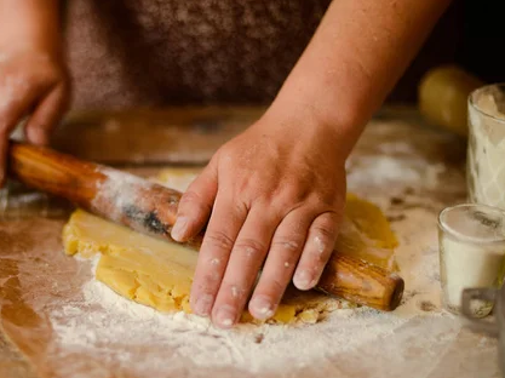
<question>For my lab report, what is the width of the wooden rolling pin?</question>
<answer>approx. 38 millimeters</answer>
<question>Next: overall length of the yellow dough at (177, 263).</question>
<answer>approx. 262 millimeters</answer>
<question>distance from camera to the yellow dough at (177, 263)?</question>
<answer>approx. 811 millimeters</answer>
